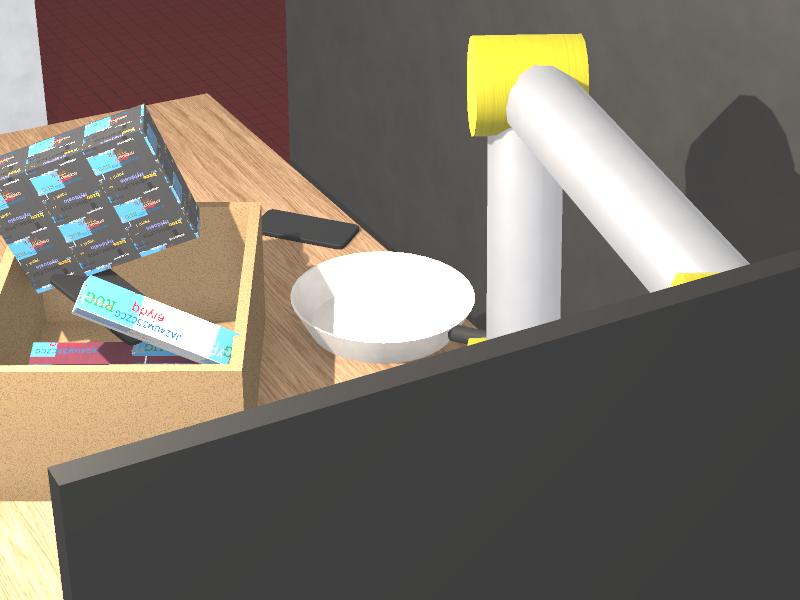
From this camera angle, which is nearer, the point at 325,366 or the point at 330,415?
the point at 330,415

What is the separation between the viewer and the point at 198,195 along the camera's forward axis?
2501 millimetres

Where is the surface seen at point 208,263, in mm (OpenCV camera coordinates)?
(-247, -47, 2132)

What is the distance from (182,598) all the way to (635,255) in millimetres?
579

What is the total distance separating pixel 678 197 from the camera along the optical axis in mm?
1441

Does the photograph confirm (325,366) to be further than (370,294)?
No

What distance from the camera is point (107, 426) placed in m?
1.790

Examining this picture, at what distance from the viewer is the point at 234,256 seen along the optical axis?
212.8 centimetres

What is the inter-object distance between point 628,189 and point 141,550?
648mm

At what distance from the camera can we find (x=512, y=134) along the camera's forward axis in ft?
5.475

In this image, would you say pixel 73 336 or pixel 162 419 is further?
pixel 73 336

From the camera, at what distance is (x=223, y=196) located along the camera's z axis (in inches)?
98.37

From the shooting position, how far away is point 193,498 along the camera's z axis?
973mm

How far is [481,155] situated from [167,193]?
58.4 centimetres

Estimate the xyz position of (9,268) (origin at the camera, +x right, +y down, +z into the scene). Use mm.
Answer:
(-460, -37, 1949)

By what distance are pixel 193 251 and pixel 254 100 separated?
291.0 centimetres

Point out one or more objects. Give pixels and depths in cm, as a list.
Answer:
- phone (308, 229): 239.0 cm

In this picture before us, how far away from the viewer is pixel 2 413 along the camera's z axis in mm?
1779
